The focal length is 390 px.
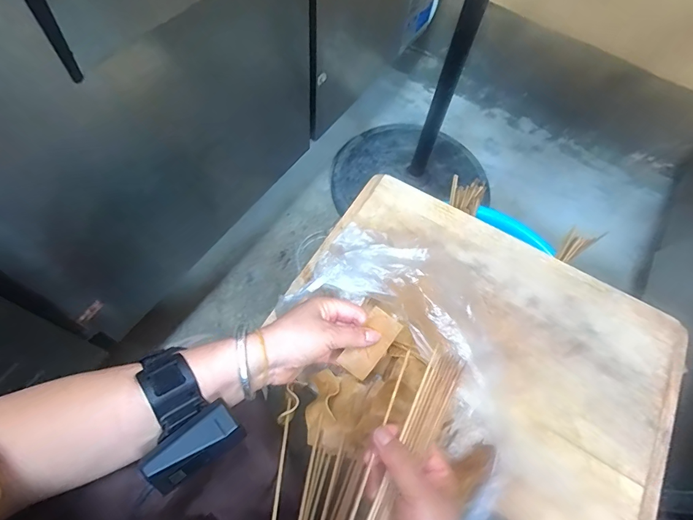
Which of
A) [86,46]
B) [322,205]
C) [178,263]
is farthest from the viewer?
[322,205]

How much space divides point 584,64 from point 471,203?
0.834 meters

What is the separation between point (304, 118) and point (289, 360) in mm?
553

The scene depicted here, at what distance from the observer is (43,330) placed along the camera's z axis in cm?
49.5

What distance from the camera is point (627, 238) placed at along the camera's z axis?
1043 millimetres

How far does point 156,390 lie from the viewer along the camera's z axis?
298mm

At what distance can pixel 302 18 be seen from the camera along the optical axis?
1.991 feet

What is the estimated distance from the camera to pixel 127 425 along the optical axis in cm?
29.4

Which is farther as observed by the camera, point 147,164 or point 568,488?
point 147,164

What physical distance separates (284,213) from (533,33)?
0.877 m

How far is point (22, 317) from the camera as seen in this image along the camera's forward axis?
18.47 inches

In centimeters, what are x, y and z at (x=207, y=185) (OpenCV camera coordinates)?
(-23.2, -12.5, 65.8)

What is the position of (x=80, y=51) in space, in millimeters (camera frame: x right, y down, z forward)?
(-256, -201, 378)

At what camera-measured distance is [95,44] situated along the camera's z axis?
0.391 metres

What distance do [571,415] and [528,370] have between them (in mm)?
68

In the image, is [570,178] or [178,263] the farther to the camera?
[570,178]

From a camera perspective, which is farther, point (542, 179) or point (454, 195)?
point (542, 179)

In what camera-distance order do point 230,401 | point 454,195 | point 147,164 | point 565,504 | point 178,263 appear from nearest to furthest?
point 230,401 < point 565,504 < point 147,164 < point 454,195 < point 178,263

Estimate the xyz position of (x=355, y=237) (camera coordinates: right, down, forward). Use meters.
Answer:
(0.012, -0.030, 0.529)

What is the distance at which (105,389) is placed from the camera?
29.3cm

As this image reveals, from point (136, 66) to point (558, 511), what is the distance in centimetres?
66.4

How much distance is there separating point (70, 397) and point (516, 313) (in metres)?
0.494

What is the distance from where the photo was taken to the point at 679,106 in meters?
1.038
